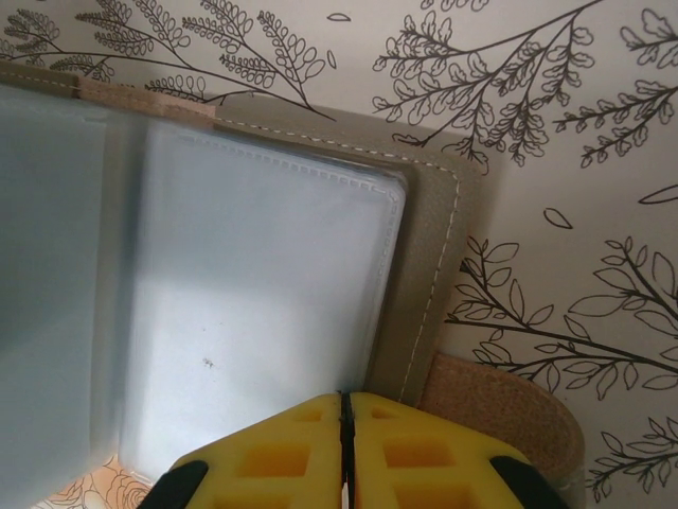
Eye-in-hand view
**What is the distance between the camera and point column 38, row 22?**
11.0 cm.

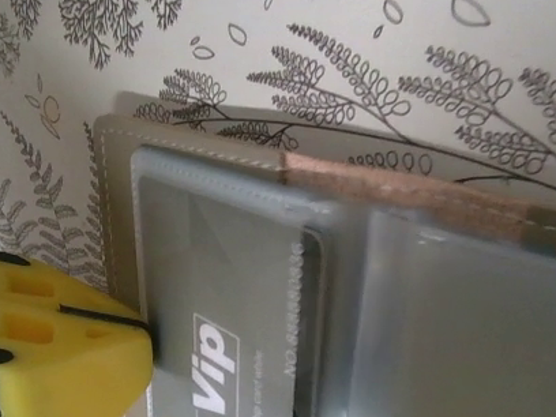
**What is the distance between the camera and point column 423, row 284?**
8.6 cm.

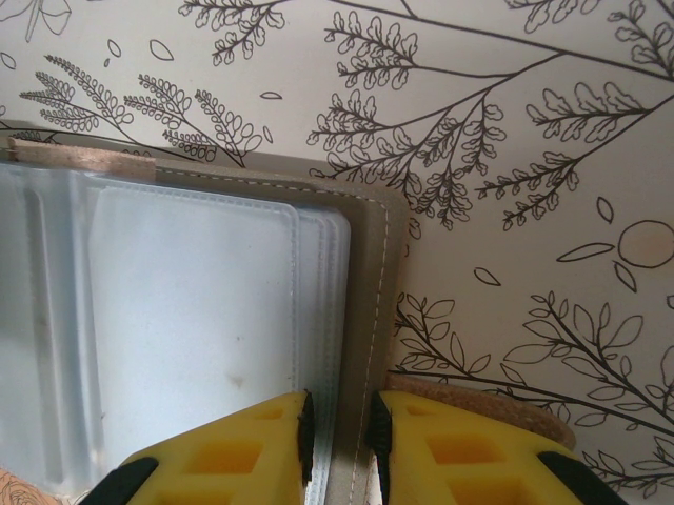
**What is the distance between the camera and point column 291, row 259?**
8.4 cm.

